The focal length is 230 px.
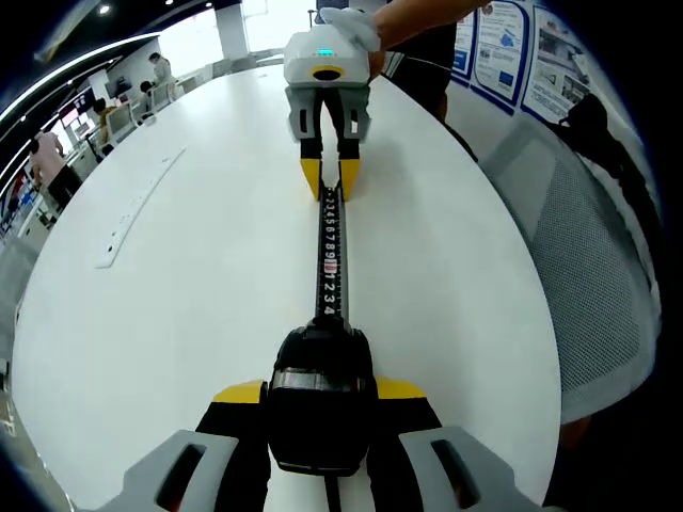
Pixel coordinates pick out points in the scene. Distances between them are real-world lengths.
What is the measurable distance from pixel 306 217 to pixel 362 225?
0.062 meters

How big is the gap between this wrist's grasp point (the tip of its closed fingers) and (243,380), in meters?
0.089

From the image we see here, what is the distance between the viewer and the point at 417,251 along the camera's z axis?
8.65 inches

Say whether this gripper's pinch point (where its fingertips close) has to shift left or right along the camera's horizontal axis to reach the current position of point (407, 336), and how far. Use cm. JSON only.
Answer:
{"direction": "right", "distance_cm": 6.2}

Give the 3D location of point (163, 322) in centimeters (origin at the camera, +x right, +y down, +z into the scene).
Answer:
(-16.7, 5.3, 18.2)

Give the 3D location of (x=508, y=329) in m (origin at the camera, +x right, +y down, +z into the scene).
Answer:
(0.183, 0.060, 0.172)

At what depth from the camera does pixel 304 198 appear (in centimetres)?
26.1

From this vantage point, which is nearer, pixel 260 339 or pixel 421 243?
pixel 260 339

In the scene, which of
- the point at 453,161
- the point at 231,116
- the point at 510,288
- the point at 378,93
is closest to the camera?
the point at 510,288

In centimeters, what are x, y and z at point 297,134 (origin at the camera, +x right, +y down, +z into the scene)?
(-3.3, -14.3, 20.8)

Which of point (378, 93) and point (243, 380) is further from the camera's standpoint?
point (378, 93)

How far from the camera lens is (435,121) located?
430mm

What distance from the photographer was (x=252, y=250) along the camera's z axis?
0.734 ft

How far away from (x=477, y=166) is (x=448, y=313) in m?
0.312

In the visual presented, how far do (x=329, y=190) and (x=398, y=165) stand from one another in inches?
5.24

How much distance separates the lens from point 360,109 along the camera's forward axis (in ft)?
0.628

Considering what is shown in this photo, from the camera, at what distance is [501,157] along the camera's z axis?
0.929ft

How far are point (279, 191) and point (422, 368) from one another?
252 millimetres

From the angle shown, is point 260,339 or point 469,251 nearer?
point 260,339

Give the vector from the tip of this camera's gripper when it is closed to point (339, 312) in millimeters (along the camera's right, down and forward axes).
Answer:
(5, -25, 64)

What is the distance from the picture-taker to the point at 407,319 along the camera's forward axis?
0.184m

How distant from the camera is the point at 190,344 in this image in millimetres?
172

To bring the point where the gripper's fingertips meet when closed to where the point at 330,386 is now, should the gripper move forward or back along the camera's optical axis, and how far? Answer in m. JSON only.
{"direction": "back", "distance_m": 0.036}

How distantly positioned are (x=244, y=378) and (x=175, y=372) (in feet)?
0.238

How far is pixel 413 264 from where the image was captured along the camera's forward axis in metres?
0.212

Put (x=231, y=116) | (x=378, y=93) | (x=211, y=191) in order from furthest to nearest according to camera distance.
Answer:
(x=378, y=93) → (x=231, y=116) → (x=211, y=191)

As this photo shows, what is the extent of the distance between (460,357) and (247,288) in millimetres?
203
